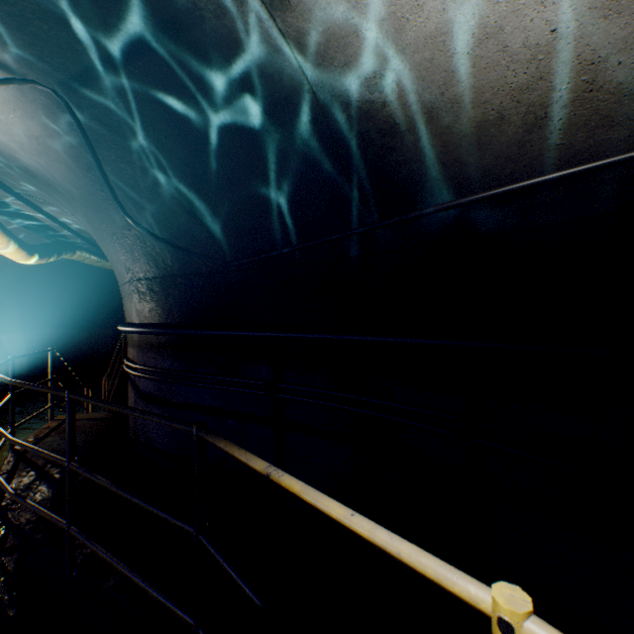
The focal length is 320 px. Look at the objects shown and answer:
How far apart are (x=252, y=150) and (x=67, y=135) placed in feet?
6.40

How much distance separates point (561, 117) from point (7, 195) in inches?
286

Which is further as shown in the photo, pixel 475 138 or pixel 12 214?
pixel 12 214

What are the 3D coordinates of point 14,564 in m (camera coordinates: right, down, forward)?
(-3.03, 2.47, 3.17)

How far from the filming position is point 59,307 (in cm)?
1165

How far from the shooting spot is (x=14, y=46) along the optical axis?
7.69ft

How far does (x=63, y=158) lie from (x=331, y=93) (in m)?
3.02

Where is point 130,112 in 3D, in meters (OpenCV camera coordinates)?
(-1.55, -1.70, 2.63)

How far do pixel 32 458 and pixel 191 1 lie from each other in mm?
5082

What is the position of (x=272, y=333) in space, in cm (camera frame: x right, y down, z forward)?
(-40, 15, 289)

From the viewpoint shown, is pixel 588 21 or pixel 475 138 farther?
pixel 475 138

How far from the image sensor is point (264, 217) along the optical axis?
9.10ft

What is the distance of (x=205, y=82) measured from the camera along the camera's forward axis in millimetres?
2246

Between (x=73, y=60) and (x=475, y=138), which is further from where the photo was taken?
(x=73, y=60)

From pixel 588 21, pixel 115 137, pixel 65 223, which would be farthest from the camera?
pixel 65 223

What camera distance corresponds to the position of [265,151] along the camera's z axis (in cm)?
244

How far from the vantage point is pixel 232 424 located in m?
3.34

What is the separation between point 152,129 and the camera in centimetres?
270

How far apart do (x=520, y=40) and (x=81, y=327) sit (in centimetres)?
1526

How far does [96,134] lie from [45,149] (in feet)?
2.95

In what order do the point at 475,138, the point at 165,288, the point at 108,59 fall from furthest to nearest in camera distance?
the point at 165,288 → the point at 108,59 → the point at 475,138

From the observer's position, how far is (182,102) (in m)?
2.42

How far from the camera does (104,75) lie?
2.43m
